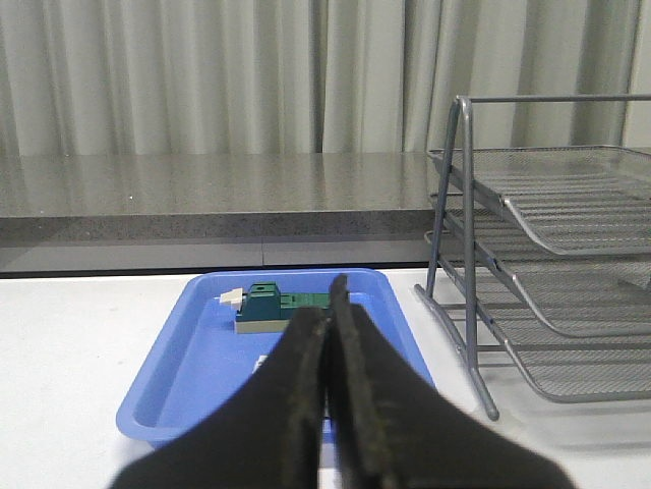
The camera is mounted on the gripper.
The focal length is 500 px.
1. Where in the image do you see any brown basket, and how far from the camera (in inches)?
not in view
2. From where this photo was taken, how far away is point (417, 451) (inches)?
2.4
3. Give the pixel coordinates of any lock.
not in the image
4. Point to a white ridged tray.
no white ridged tray visible
